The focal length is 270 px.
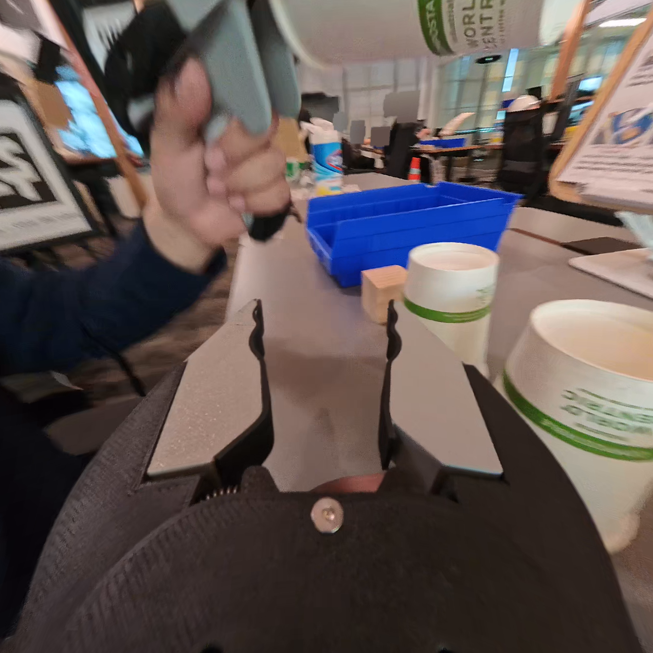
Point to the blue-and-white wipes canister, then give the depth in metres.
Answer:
(327, 158), 0.780 metres

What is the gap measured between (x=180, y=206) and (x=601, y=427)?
0.269m

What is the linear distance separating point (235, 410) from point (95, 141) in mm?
6324

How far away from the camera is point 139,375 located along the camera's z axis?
1478mm

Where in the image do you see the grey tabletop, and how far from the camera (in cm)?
(300,283), 45.6 cm

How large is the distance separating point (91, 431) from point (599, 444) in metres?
0.551

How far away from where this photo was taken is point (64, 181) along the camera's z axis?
674 millimetres

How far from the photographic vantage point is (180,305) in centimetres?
28.3

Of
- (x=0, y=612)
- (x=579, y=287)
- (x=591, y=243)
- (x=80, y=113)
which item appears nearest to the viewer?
(x=0, y=612)

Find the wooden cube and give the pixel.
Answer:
(380, 291)

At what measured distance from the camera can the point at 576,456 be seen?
0.123 m

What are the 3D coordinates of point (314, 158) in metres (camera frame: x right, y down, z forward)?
(-0.036, -0.486, 0.794)

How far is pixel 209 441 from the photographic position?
66 mm

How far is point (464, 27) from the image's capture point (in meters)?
0.101

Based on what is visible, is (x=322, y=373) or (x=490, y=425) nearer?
(x=490, y=425)

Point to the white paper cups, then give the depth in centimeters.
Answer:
(449, 283), 19.4 centimeters

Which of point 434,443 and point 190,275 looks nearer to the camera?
point 434,443

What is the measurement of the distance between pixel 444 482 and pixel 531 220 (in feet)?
2.534

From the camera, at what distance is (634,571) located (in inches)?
5.35

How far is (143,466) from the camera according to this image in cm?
6.1

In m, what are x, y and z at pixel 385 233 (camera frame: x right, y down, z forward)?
(0.082, -0.129, 0.381)
